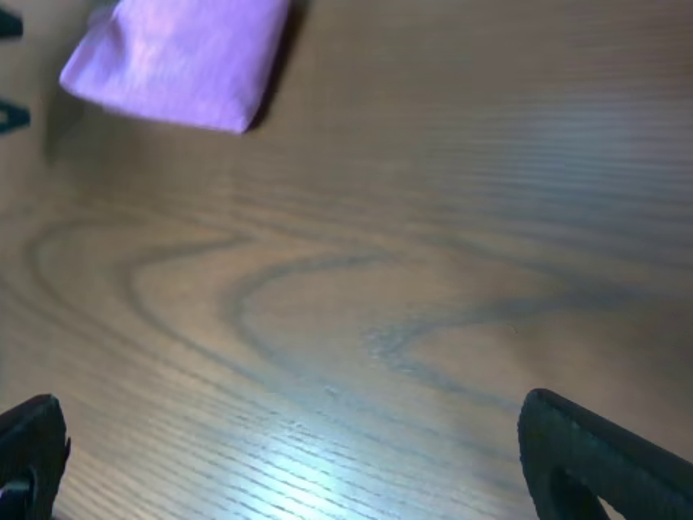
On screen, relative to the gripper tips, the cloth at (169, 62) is higher.
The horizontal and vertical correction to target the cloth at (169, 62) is 3.0 inches left and 2.4 inches up.
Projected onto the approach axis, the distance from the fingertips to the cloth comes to 10.1 inches.
